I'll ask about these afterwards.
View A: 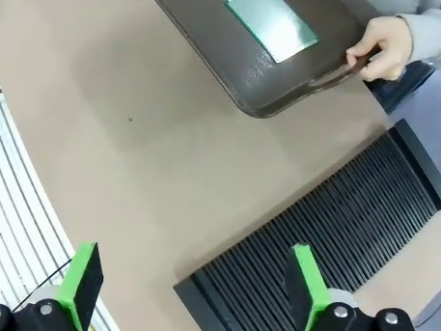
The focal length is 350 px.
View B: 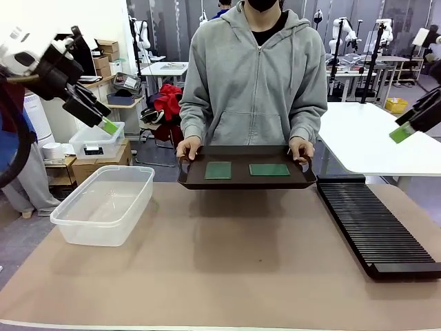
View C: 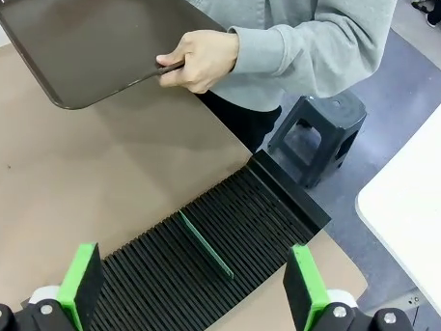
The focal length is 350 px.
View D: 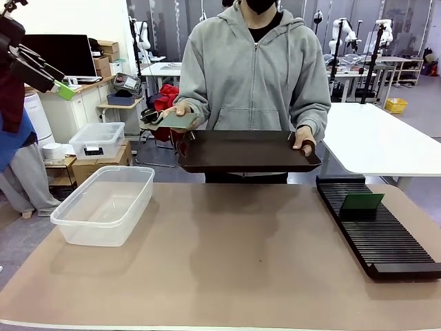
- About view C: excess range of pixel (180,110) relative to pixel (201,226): 14.7cm
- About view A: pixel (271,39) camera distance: 43.6cm
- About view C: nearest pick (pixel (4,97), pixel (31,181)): pixel (31,181)
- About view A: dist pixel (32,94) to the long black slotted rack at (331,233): 56.7cm
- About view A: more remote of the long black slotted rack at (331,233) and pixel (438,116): pixel (438,116)
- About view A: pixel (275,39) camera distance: 43.7cm
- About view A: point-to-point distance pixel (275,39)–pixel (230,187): 23.5cm
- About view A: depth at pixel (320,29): 45.1cm
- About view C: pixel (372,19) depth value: 46.9cm
